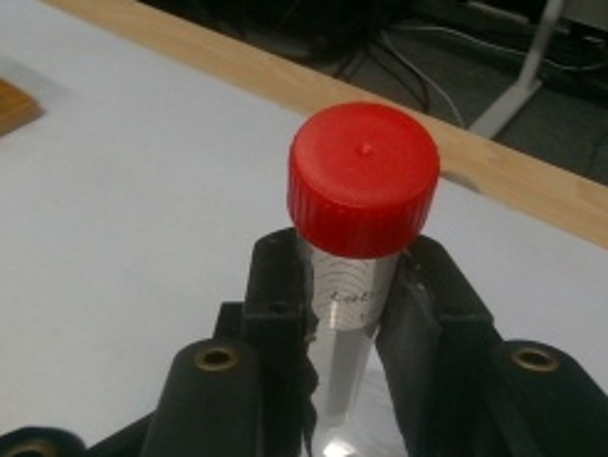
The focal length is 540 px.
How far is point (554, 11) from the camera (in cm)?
142.4
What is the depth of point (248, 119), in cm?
43.7
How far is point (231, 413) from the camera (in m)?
0.060
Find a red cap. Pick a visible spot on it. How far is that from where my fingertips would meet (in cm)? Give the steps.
Where the fingertips would meet: at (333, 288), depth ≈ 11.2 cm
Red cap: at (362, 161), depth ≈ 7.3 cm
Forward = object depth - fingertip depth = 7.3 - 11.2 = -3.9 cm
Right of the fingertips ≈ 0.1 cm
Down from the fingertips ≈ -2.0 cm
Distance = √(forward² + right² + down²) = √((-3.9)² + 0.1² + (-2.0)²) = 4.4 cm
